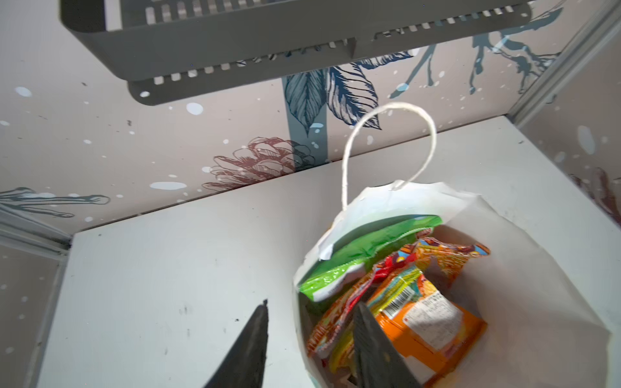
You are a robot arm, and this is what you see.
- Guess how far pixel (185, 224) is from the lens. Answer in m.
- 0.480m
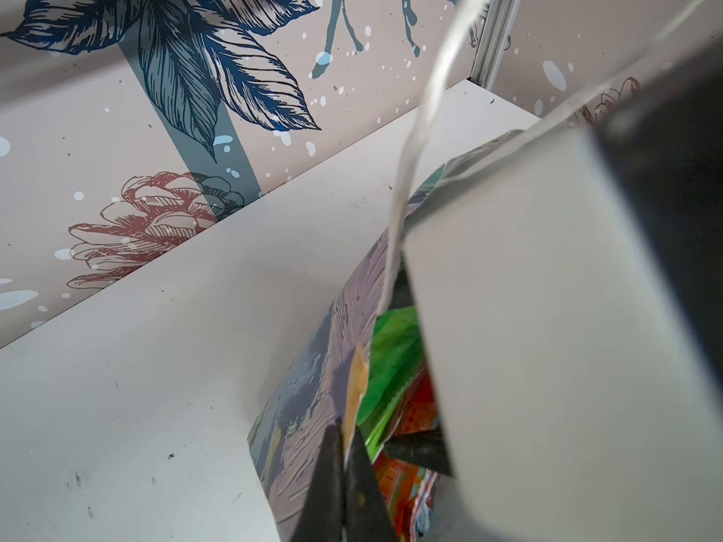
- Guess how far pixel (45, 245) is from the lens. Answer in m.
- 0.357m
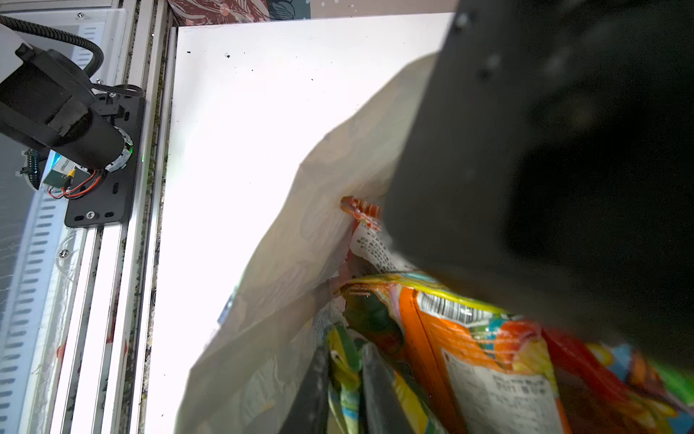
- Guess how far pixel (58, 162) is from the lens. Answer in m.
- 0.334m
